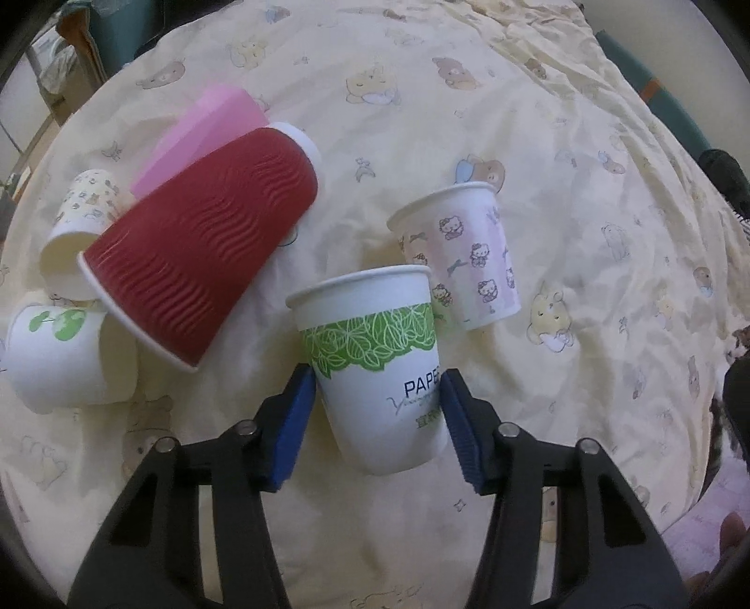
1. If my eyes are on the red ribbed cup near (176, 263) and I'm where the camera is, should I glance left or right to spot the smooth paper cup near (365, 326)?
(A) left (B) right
B
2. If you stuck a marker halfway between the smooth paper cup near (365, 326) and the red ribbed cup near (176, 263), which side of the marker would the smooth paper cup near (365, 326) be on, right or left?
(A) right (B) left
A
